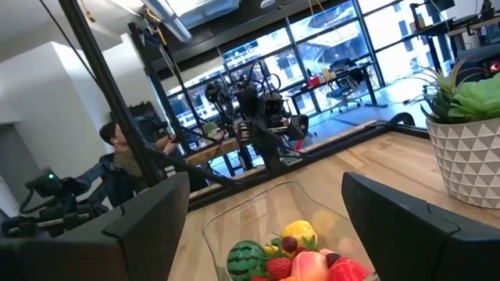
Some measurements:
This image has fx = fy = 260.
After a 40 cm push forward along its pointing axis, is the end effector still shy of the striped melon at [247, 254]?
no
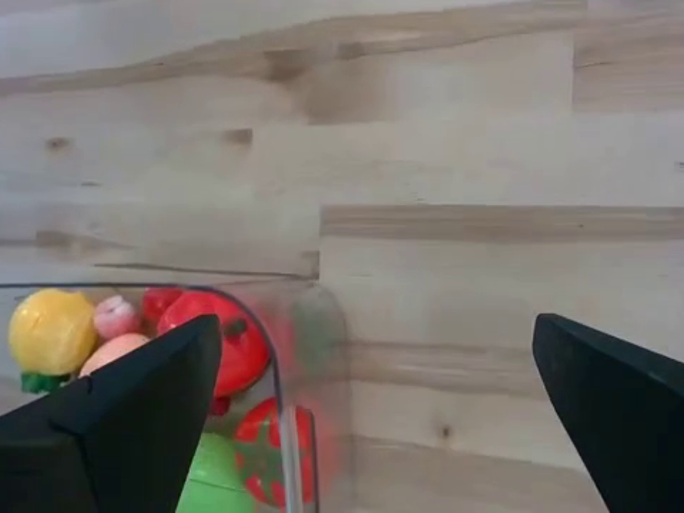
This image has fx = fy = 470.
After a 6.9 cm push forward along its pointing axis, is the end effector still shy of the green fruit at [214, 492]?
yes
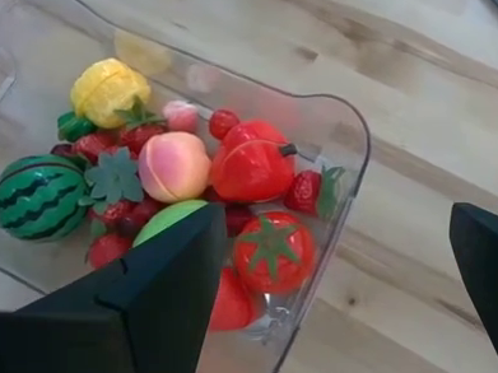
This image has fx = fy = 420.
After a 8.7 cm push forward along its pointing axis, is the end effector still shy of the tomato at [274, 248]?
yes
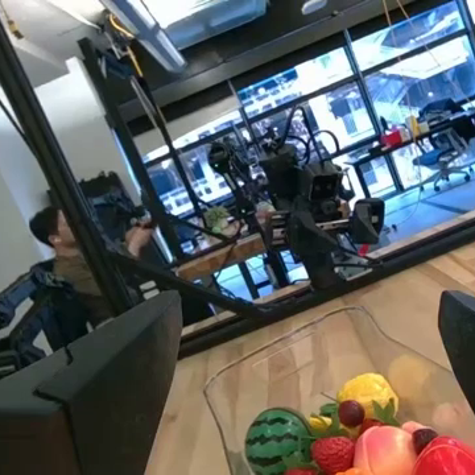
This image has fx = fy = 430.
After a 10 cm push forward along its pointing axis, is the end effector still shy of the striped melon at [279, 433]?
yes
